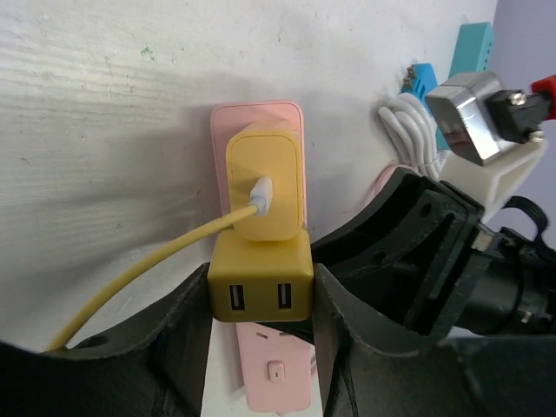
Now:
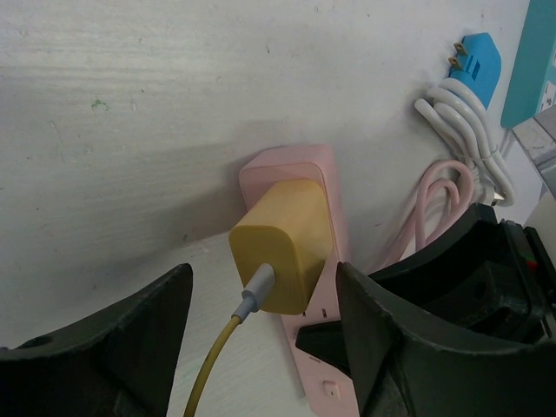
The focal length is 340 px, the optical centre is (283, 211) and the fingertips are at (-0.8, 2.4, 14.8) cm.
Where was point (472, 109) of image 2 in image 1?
[423, 120]
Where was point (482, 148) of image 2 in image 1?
[426, 155]
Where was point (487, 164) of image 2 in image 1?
[429, 169]
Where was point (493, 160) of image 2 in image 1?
[434, 166]
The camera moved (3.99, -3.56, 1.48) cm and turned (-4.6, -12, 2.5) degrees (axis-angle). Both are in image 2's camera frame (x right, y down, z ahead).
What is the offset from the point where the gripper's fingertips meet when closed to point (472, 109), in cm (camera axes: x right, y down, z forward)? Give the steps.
Same point in image 1: (423, 120)
Lens distortion: small
With the camera's turn undone = (423, 120) rotated by (4.6, 12, -2.5) degrees = (516, 68)
Shift in x = 516 - 472 = 44 px
Pixels from centre = 516 - 283 = 233 px
Depth = (focal length * move right - pixels from centre * move ahead) / shift = (340 * 3.99 - 233 * 1.48) / 44 = (1356.6 - 344.84) / 44 = 1011.76 / 44 = 23.0 cm
Right of the camera = (x - centre x) * depth / focal length = (472 - 283) * 23.0 / 340 = 12.8 cm
Down from the camera = (y - centre y) * depth / focal length = (109 - 211) * 23.0 / 340 = -6.9 cm
From the fingertips = (right, down, depth) - fingertips = (12.8, -6.9, 23.0) - (-0.8, 2.4, 14.8) = (13.6, -9.3, 8.2) cm
Between the fingers? no
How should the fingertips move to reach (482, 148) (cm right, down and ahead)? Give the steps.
Same point in image 1: (426, 155)
Lens distortion: small
With the camera's turn undone = (426, 155) rotated by (4.6, 12, -2.5) degrees = (520, 109)
Shift in y = 109 - 148 = -39 px
Pixels from centre = 109 - 211 = -102 px
Depth = (focal length * move down - pixels from centre * move ahead) / shift = (340 * (-3.56) - (-102) * 1.48) / (-39) = (-1210.4 - (-150.96)) / (-39) = -1059.44 / (-39) = 27.2 cm
Right of the camera: about 16.1 cm
Down from the camera: about -5.1 cm
From the fingertips = (right, down, depth) - fingertips = (16.1, -5.1, 27.2) - (-0.8, 2.4, 14.8) = (16.9, -7.5, 12.4) cm
Between the fingers? no
